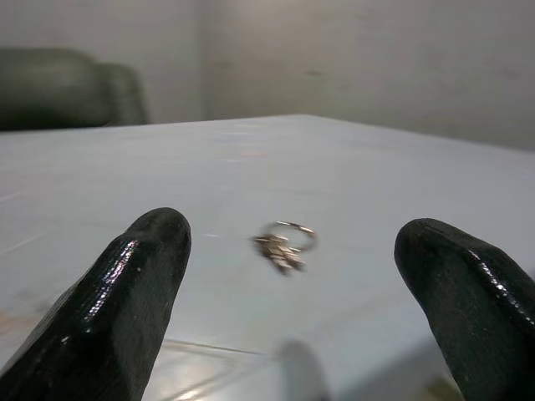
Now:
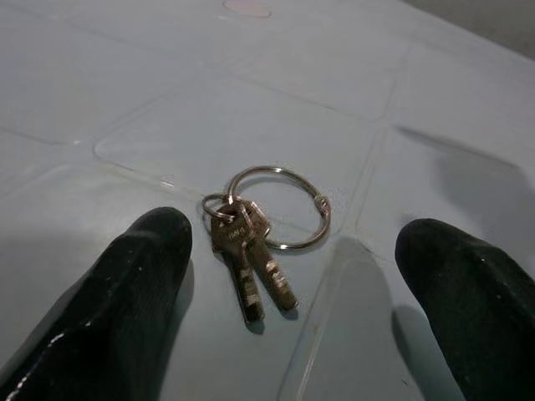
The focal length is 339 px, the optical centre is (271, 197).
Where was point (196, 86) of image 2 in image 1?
[237, 195]
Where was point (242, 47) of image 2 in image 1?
[256, 173]
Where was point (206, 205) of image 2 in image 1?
[256, 236]
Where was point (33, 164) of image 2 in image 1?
hidden
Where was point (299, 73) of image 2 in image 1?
[292, 179]
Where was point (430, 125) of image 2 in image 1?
[375, 189]
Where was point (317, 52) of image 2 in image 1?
[302, 166]
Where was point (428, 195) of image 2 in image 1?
[371, 218]
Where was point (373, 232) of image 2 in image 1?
[339, 235]
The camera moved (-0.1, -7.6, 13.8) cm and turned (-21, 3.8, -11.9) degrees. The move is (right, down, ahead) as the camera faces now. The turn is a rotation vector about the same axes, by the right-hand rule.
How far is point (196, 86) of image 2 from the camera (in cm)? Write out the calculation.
Match in image 1: (237, 195)
Lens distortion: small
With the camera's turn undone = (237, 195) rotated by (21, -3.8, 11.9) degrees = (225, 54)
Disparity in y = 54 − 86 = -32 px
Pixels from centre = 54 − 197 = -143 px
Depth = (focal length × move down − pixels from centre × move ahead) ÷ disparity = (339 × (-7.6) − (-143) × 13.8) ÷ (-32) = (-2576.4 − (-1973.4)) ÷ (-32) = -603 ÷ (-32) = 18.8 cm
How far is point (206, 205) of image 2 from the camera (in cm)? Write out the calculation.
Match in image 1: (256, 236)
Lens distortion: small
With the camera's turn undone = (256, 236) rotated by (21, -3.8, 11.9) degrees = (238, 104)
Disparity in y = 104 − 205 = -101 px
Pixels from centre = 104 − 197 = -93 px
Depth = (focal length × move down − pixels from centre × move ahead) ÷ disparity = (339 × (-7.6) − (-93) × 13.8) ÷ (-101) = (-2576.4 − (-1283.4)) ÷ (-101) = -1293 ÷ (-101) = 12.8 cm
